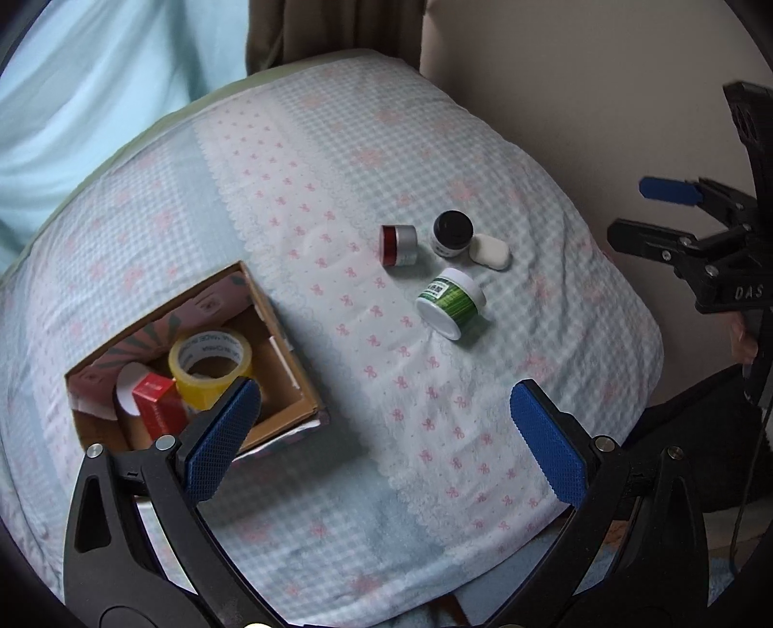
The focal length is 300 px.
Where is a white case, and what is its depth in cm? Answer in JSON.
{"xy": [491, 251], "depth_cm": 38.9}
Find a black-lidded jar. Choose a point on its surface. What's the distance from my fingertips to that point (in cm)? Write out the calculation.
Where the fingertips would meet: at (386, 374), depth ≈ 13.1 cm
Black-lidded jar: at (453, 233), depth ≈ 36.4 cm
Forward = object depth − fingertip depth = 36.4 − 13.1 = 23.3 cm
Right of the fingertips ≈ 8.3 cm
Down from the fingertips ≈ -11.4 cm
Straight-line distance = √(forward² + right² + down²) = √(23.3² + 8.3² + (-11.4)²) = 27.2 cm
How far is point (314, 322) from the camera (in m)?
0.354
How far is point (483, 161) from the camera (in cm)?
45.9
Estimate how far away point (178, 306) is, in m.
0.254
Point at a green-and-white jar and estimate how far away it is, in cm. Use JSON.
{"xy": [451, 304], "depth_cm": 31.3}
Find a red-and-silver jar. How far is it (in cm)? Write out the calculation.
Location: (398, 245)
Edges: (398, 224), (399, 266)
Span in the image = √((399 − 398)² + (266 − 224)²) = 42 px
Actual span ≈ 5.0 cm
Distance from the camera = focal length × actual span / span in the image = 300 × 5.0 / 42 = 35.7 cm
